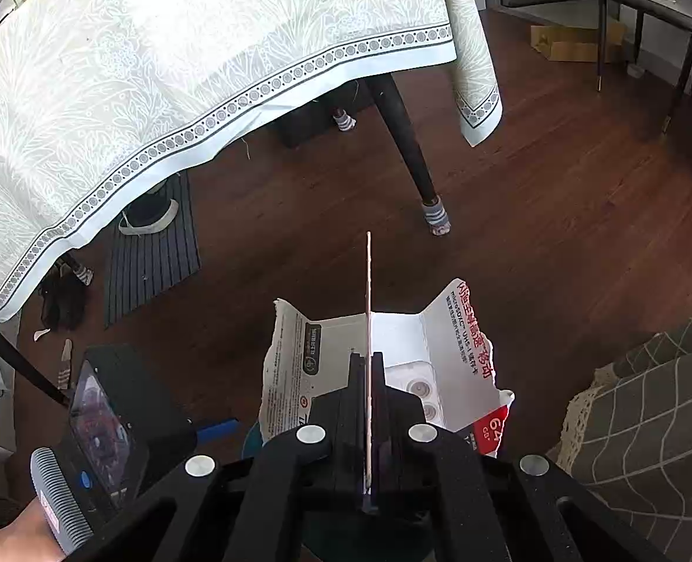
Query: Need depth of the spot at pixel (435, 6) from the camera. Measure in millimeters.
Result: Approximately 311 mm
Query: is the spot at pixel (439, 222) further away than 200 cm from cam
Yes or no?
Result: No
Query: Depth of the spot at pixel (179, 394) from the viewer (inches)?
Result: Approximately 28.9 in
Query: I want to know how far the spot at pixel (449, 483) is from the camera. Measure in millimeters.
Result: Approximately 62 mm
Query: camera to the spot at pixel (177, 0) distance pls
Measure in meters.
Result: Approximately 0.232 m
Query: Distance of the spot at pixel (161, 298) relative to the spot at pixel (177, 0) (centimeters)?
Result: Approximately 82.1 cm
